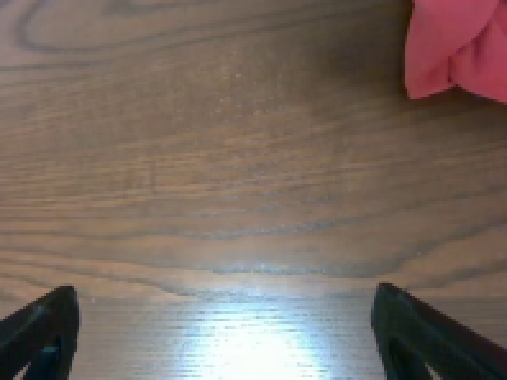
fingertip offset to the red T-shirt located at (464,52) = 13 cm right; 6 cm up; 13 cm forward
